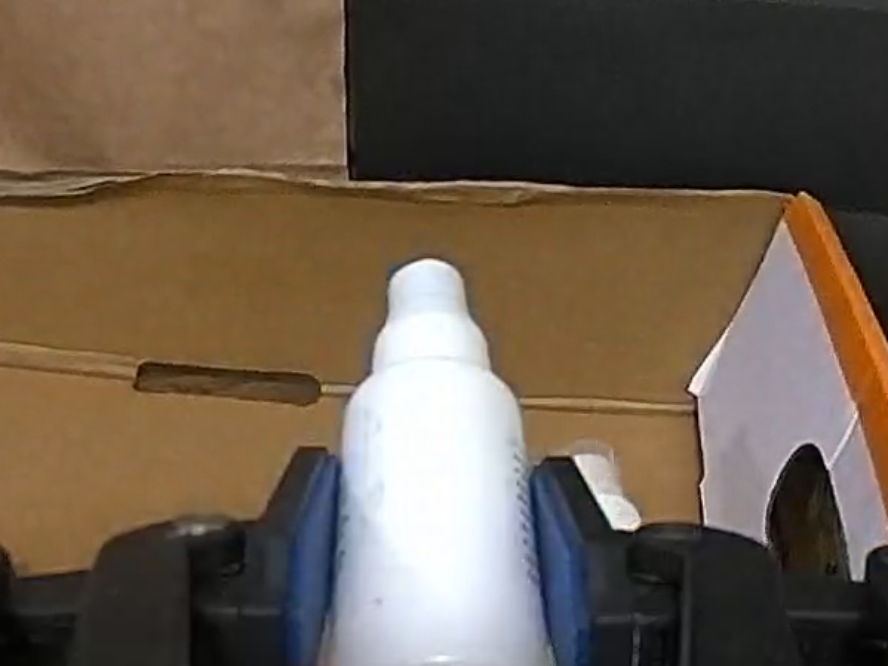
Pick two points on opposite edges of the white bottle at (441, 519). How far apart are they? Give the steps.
Physical span ≈ 2.2 cm
Edge pixels: (340, 519), (529, 519)
Span in pixels = 529 - 340 = 189 px
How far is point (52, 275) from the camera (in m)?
0.33
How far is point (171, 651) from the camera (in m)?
0.07
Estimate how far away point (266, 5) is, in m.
0.35
